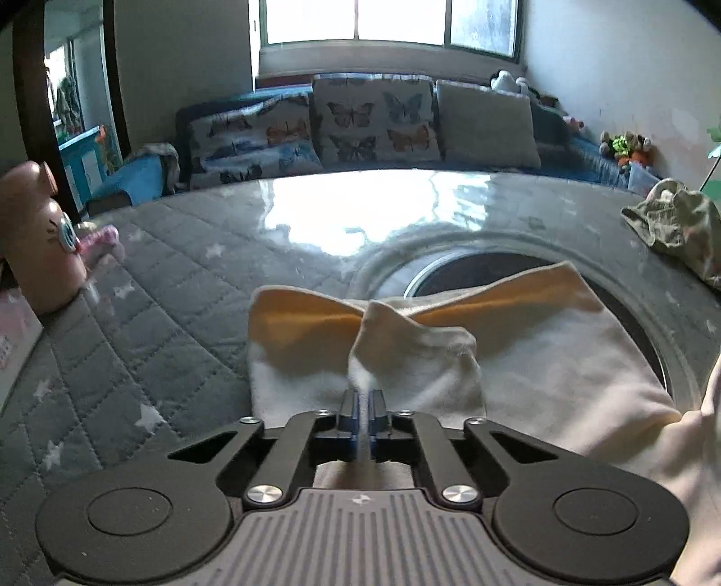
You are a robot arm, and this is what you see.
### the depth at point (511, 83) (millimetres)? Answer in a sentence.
I'd estimate 1530 mm.

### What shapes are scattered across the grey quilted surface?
Small white stars

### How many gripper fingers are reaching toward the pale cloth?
There are two gripper fingers.

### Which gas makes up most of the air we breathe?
Nitrogen

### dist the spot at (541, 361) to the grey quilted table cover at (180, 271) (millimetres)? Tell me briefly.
Straight line: 316 mm.

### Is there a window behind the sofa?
Yes, there is.

